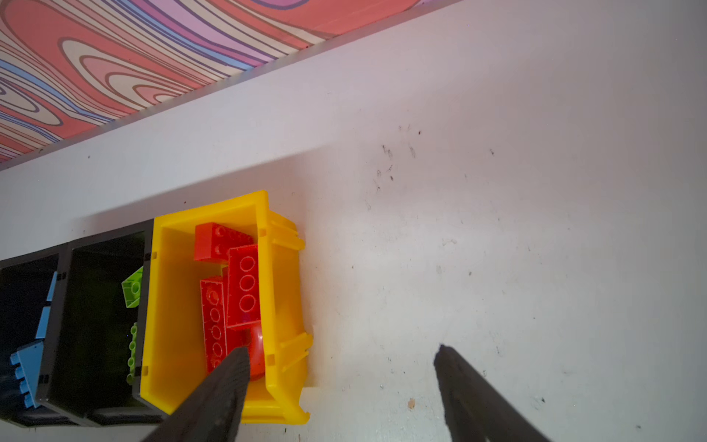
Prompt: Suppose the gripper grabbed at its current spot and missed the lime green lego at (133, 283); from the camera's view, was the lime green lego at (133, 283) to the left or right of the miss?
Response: left

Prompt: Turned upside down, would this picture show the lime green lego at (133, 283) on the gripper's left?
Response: no

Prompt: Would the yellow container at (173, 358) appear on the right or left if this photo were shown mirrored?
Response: right

